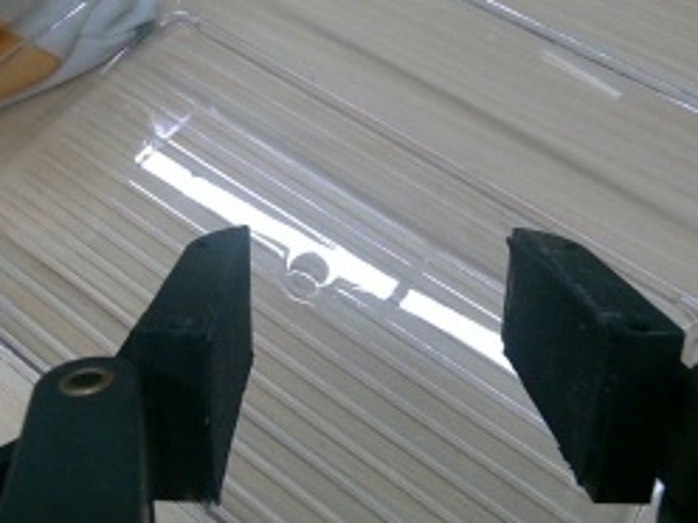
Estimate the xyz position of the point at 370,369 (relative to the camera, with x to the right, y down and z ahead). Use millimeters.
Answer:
(7, 36, 208)

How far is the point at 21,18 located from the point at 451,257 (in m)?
0.184

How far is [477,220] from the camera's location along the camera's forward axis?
236mm

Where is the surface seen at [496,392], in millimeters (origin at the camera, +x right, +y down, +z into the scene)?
(49, 43, 207)

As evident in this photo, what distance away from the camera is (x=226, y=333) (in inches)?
3.18

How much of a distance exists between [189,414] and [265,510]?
12.6 cm

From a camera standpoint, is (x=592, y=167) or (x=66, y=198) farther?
(x=592, y=167)

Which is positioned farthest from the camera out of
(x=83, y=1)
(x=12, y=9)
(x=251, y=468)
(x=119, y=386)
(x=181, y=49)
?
(x=181, y=49)

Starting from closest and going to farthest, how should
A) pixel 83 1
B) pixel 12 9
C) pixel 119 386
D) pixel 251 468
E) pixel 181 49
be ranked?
1. pixel 119 386
2. pixel 251 468
3. pixel 12 9
4. pixel 83 1
5. pixel 181 49

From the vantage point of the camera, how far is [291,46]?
0.881ft

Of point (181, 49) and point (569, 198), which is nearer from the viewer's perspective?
point (569, 198)

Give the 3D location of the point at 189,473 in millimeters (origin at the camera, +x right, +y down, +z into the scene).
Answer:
(-20, 26, 76)

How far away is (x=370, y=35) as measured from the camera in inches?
10.80

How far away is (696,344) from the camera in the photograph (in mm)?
220

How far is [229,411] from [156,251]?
150 millimetres

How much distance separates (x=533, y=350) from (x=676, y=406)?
0.076 feet

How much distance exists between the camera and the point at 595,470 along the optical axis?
0.258 feet

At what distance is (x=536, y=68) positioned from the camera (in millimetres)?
272

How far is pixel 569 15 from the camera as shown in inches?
11.36

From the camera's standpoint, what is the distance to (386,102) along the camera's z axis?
0.847 ft

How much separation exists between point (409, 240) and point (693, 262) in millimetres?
108

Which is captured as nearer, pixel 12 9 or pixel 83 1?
pixel 12 9

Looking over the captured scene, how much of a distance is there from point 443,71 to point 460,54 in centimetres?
1.3
